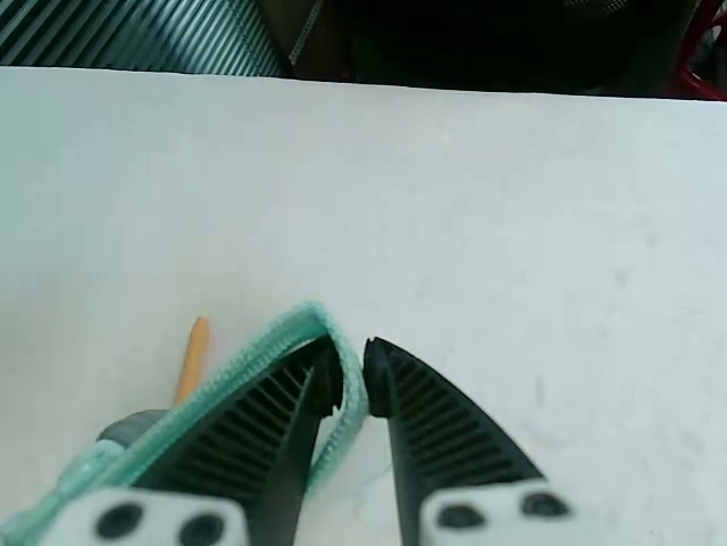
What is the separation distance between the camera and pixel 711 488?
0.25 m

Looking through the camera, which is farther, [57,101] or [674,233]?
[57,101]

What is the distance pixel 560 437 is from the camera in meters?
0.27

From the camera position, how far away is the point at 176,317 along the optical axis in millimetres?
328

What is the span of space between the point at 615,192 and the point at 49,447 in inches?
14.63

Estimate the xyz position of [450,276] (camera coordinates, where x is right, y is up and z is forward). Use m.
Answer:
(0.056, -0.007, 0.309)

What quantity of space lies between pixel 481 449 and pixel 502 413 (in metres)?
0.20

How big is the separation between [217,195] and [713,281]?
0.31 metres

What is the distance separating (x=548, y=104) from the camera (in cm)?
34.0

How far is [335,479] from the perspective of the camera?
0.28 meters

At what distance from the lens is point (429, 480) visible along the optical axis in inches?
3.40

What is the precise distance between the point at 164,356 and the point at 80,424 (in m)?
0.06

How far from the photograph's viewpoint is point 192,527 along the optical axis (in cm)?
7.3

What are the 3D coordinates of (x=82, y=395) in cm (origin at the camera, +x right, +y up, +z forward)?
(-16.9, -8.0, 31.9)

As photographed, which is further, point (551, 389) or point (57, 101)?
point (57, 101)

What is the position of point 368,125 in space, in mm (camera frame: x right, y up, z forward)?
(8, 96, 358)

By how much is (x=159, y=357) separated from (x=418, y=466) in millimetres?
267

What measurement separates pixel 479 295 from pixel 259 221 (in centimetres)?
15.1

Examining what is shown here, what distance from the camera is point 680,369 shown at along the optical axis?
27.0 centimetres

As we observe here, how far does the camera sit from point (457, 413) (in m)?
0.10
